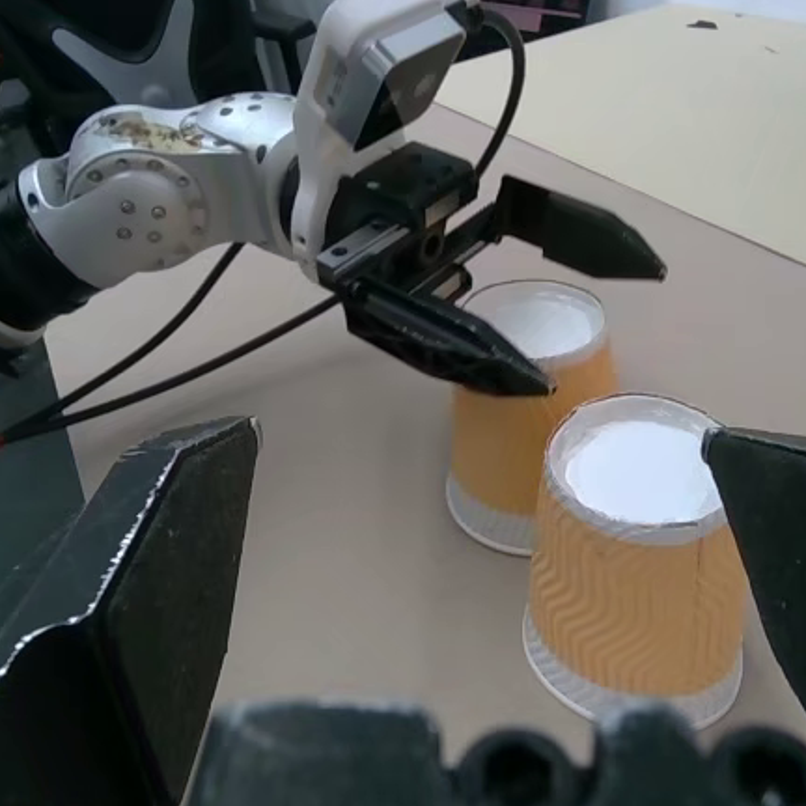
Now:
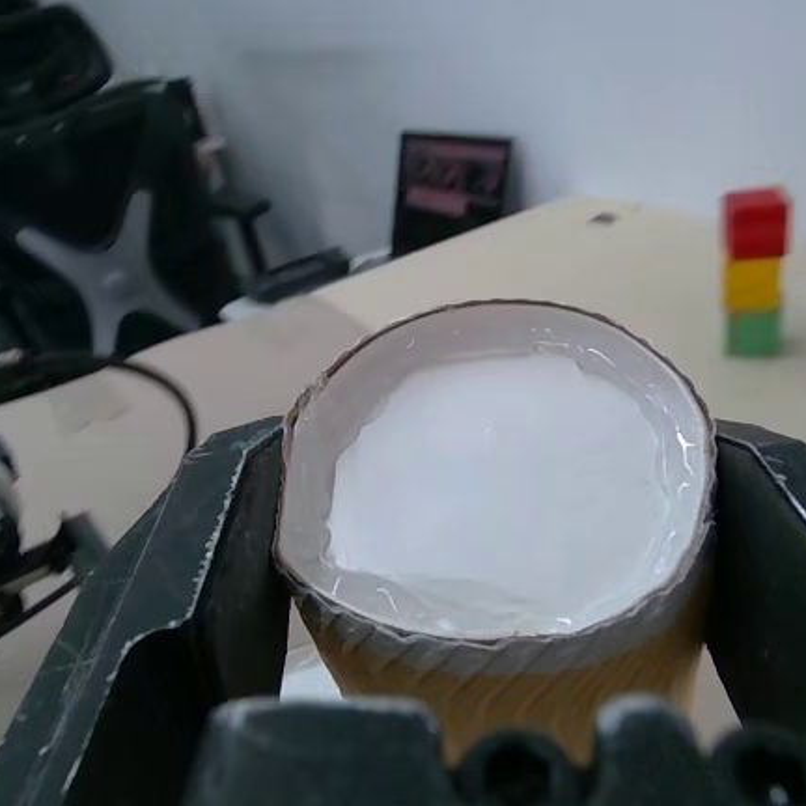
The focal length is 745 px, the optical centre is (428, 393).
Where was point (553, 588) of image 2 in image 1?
out of view
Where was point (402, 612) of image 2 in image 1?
out of view
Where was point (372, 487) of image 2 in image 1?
out of view
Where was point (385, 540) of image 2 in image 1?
out of view
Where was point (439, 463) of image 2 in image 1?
out of view
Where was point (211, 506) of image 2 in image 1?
on the gripper
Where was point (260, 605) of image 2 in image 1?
on the gripper
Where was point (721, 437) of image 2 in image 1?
on the gripper
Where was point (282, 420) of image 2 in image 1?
on the gripper
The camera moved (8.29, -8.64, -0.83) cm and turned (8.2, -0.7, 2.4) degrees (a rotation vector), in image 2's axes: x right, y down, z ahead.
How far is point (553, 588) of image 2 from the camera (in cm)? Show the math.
Match in image 1: out of view, so can't triangulate
Estimated depth ~ 7.7 cm
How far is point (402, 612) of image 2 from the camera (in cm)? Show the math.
Match in image 1: out of view, so can't triangulate
Estimated depth ~ 7.6 cm
